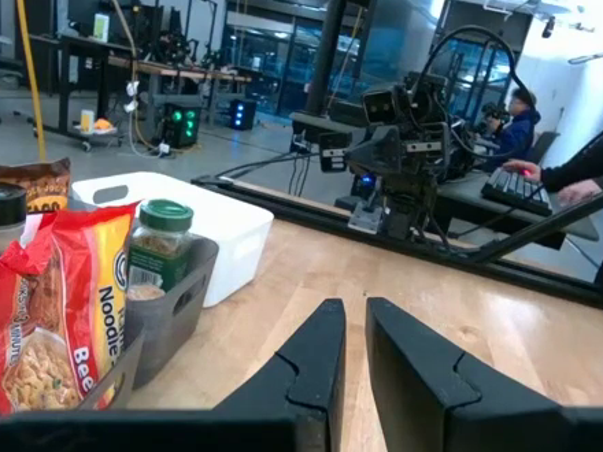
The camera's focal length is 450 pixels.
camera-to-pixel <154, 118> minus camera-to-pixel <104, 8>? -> 0.68 m
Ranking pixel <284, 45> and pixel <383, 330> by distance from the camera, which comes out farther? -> pixel <284, 45>
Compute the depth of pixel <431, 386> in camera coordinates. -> 0.06 m
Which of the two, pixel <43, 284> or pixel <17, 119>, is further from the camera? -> pixel <17, 119>
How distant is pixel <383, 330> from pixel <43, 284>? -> 0.16 m
